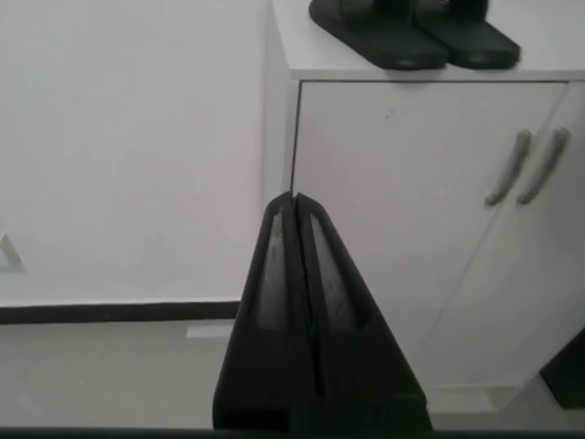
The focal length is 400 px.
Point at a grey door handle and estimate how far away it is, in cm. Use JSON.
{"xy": [517, 158], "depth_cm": 35.0}
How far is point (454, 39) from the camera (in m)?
0.31
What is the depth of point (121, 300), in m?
0.83
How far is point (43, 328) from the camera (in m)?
0.85
